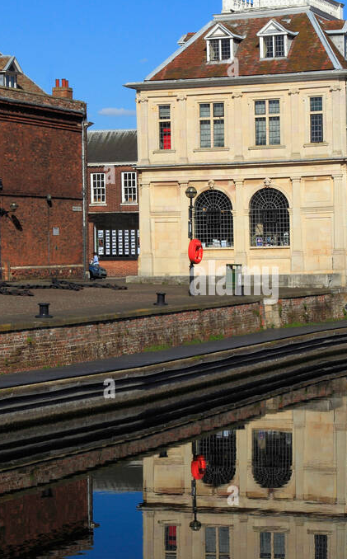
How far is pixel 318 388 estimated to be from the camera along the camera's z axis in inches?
1114

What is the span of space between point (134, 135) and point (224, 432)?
1993 inches

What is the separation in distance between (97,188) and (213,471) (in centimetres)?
5200

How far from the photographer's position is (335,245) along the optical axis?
40858 millimetres

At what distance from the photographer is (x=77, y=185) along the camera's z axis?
50.6 meters

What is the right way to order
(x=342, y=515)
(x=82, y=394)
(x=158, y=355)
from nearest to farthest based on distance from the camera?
(x=342, y=515), (x=82, y=394), (x=158, y=355)

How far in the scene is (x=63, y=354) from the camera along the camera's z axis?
23408mm

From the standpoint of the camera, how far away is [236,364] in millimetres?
27997

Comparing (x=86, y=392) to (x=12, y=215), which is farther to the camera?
(x=12, y=215)

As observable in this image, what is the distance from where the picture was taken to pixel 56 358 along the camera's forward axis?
23.1 meters

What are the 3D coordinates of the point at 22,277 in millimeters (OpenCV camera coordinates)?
(-6373, -78, 45969)

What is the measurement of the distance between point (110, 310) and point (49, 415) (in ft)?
25.0

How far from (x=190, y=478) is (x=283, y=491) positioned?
1.64m

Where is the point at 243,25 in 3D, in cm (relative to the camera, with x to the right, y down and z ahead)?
(293, -1059, 4510)

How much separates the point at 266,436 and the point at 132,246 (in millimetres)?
47116

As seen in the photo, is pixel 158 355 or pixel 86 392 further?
pixel 158 355

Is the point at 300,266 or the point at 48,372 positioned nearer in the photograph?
the point at 48,372

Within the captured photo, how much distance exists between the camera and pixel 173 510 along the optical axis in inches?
596

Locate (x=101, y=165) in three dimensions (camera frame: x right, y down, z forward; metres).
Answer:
(-4.50, -7.19, 68.44)

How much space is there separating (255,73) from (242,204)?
515cm

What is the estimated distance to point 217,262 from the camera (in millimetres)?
43121

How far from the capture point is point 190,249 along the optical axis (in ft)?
113

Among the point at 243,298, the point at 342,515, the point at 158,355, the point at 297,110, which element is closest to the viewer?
the point at 342,515
